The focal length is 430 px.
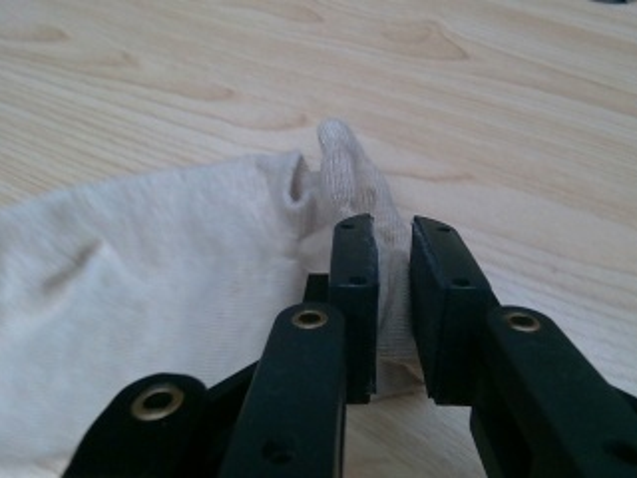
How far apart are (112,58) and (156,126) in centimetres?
4.6

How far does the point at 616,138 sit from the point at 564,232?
2.03 inches

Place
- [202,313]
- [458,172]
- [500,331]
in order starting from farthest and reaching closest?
[458,172] > [202,313] > [500,331]

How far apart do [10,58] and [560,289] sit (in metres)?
0.233

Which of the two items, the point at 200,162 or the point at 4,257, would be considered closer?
the point at 4,257

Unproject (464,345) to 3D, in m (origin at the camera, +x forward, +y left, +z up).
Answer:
(0.073, -0.026, -0.019)

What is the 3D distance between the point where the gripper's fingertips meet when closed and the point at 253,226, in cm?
3.8

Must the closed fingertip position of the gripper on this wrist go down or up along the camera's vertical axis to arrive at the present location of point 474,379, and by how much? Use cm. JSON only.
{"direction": "down", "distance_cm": 1.8}

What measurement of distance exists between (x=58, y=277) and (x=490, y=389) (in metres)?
0.108

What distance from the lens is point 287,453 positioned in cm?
5.0

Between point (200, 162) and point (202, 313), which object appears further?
point (200, 162)

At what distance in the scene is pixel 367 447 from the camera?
4.45 inches

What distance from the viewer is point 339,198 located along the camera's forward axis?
116 mm

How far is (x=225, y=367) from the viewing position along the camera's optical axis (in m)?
0.099

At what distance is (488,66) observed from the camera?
0.178 meters

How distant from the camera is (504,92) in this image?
0.170m

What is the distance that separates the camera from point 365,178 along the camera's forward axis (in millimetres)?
123

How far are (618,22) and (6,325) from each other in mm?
258

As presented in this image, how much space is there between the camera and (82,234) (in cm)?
12.3

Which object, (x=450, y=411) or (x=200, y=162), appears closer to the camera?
(x=450, y=411)

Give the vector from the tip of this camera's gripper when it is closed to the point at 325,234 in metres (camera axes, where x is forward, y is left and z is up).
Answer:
(0.003, 0.017, 0.008)

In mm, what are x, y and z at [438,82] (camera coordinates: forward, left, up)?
(175, -50, 65)

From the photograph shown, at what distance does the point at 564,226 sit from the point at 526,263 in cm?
2.1

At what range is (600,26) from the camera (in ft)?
0.614

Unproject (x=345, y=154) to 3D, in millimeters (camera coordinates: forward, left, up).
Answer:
(128, -8, 25)

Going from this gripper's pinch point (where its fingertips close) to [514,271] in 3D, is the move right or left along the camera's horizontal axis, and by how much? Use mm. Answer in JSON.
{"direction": "right", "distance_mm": 44}

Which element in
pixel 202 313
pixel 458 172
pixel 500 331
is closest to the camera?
pixel 500 331
